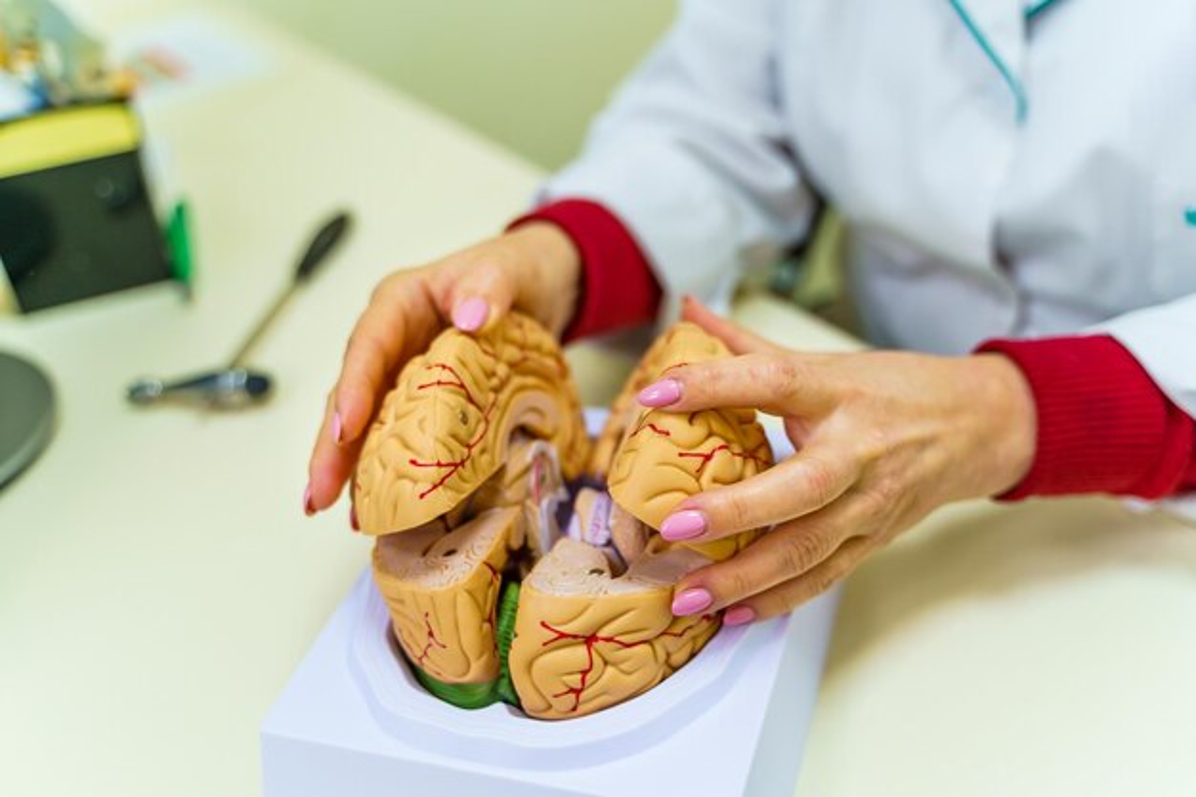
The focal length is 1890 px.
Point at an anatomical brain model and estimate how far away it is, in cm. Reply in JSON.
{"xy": [541, 520], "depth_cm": 80.8}
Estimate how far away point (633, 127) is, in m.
1.067
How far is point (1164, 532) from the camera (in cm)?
88.3
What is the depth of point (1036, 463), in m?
0.843
